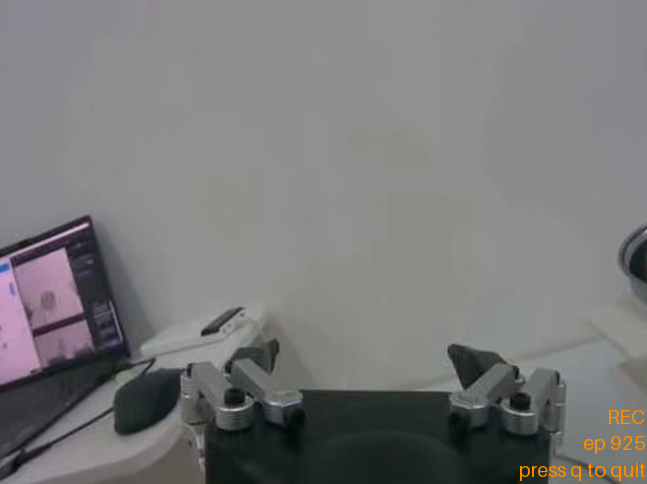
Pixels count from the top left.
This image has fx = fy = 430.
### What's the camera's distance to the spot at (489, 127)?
59.7 cm

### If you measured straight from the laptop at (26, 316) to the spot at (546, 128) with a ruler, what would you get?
90.5 cm

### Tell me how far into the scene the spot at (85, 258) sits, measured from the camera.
75.1 cm

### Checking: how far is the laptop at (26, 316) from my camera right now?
78.8 cm

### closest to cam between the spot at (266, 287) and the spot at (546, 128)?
the spot at (546, 128)

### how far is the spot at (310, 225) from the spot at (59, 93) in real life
46.1 cm

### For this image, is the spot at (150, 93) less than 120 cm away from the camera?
yes

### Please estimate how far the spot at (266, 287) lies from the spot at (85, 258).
31.4 cm

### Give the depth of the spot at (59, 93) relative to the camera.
72.3 cm

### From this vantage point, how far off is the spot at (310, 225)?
68.2 cm

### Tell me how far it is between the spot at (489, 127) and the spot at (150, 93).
51.6 cm

